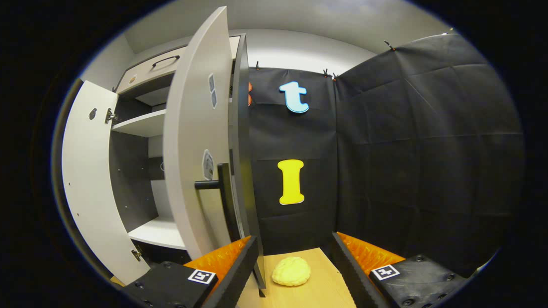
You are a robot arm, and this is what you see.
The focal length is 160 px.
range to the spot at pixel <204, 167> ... 181 millimetres
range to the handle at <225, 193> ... 139 millimetres
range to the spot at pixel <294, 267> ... 499 millimetres
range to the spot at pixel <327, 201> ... 1004 millimetres
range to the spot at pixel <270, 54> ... 1146 millimetres
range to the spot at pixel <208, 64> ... 178 millimetres
